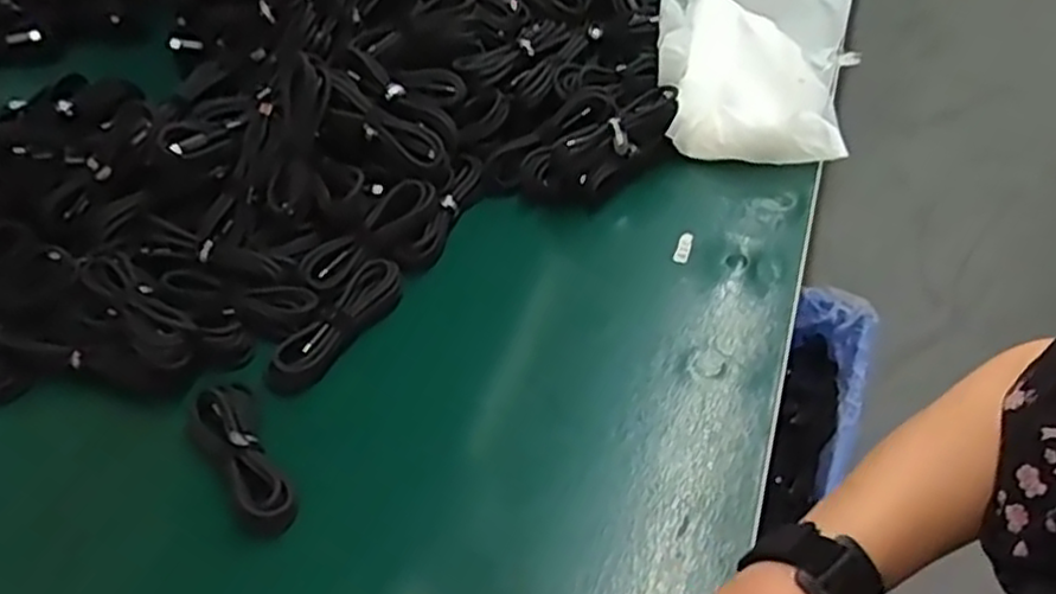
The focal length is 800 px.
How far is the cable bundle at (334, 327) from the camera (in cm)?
53.6
